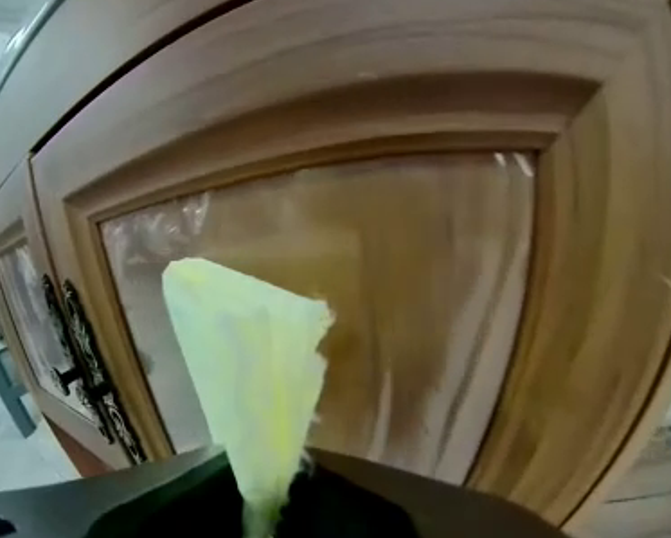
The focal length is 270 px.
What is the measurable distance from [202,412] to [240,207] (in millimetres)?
105

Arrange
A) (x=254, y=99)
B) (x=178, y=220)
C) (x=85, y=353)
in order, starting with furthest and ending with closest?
(x=85, y=353) → (x=178, y=220) → (x=254, y=99)

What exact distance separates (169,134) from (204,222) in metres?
0.032

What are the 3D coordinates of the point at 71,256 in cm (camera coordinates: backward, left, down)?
(-10.1, 13.7, -1.2)

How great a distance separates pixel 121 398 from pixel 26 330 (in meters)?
0.203

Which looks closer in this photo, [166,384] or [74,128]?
[74,128]

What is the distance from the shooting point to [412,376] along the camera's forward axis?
0.085 m

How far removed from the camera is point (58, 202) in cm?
9.5

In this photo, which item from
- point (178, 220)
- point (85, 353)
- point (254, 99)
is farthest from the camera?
point (85, 353)

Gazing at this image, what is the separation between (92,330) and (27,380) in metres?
0.311

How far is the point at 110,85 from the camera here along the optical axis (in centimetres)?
7.5

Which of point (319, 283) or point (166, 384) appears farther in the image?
point (166, 384)

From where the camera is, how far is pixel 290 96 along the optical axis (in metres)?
0.067

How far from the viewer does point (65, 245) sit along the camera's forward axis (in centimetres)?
10.1

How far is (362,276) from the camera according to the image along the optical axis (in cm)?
8.1

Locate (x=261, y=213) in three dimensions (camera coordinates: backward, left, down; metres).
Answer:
(-0.082, 0.022, -0.018)

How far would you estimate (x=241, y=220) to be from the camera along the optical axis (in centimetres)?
8.5

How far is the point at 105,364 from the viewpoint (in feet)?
0.380

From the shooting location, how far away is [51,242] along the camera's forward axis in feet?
0.339

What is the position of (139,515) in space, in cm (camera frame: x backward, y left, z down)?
(-3.4, 4.0, 5.4)

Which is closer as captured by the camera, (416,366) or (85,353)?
(416,366)

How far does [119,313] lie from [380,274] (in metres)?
0.127

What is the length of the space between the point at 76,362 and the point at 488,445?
231mm
